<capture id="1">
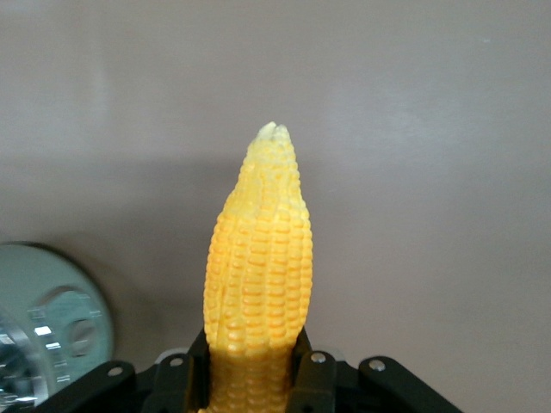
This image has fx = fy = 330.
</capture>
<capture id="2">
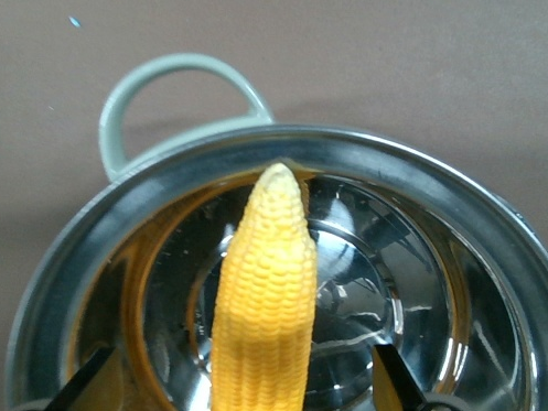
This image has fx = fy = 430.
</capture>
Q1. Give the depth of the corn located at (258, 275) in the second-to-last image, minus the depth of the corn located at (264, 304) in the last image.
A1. -0.045 meters

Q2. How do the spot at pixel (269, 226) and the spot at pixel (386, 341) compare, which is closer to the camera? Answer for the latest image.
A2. The spot at pixel (269, 226)

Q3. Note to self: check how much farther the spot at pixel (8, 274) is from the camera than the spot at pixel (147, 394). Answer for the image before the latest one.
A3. About 0.273 meters

